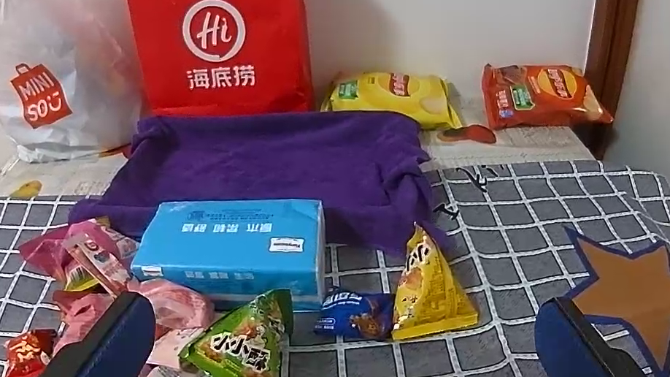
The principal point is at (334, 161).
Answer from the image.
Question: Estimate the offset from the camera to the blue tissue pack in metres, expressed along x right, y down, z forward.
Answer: -0.087, 0.063, 0.344

